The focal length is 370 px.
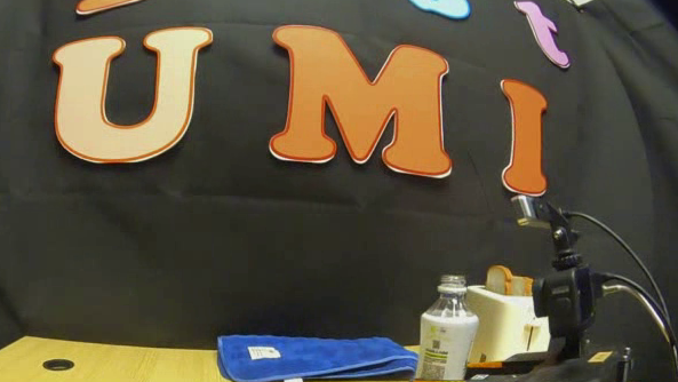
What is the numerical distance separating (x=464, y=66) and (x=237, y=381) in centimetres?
84.5

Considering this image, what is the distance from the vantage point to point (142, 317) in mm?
558

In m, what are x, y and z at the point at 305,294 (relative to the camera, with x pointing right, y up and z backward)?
(-0.057, -0.216, -0.651)

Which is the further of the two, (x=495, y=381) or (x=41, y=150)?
(x=41, y=150)

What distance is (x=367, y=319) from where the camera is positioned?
67.8cm

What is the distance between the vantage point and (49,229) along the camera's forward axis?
50.4 centimetres

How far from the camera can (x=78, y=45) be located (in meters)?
0.546

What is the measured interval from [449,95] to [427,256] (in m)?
0.376

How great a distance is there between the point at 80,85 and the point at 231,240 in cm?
45.3

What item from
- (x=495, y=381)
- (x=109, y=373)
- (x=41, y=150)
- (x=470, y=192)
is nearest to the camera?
(x=495, y=381)

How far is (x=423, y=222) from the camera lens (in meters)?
0.689

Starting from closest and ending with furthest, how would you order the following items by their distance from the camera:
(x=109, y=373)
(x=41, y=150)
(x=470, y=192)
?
(x=109, y=373) → (x=41, y=150) → (x=470, y=192)

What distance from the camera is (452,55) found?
2.531 ft

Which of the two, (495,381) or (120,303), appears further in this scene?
(120,303)

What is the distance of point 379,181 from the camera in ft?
2.269

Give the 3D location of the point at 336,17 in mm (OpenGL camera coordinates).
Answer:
(30, 418, -706)

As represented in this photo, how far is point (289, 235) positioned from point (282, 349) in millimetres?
233

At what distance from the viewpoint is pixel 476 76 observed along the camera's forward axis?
75.2 cm

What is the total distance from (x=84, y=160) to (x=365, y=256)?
21.98 inches

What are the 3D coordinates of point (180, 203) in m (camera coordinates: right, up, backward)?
(-0.274, -0.018, -0.593)

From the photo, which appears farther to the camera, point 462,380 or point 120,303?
point 120,303

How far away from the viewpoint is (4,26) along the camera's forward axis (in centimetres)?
47.5

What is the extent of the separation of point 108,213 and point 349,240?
1.457 feet
